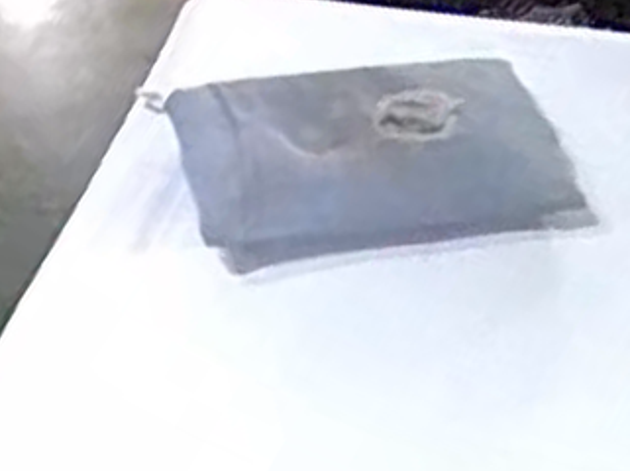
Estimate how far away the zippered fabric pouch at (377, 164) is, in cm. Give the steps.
Opposite edges: (188, 182), (557, 132)
Real size ≈ 16.4 cm
Size in pixels = √((557 − 188)² + (182 − 132)²) = 372 px
Focal length ≈ 1440 px
Distance = focal length × real size / size in pixels = 1440 × 16.4 / 372 = 63.5 cm
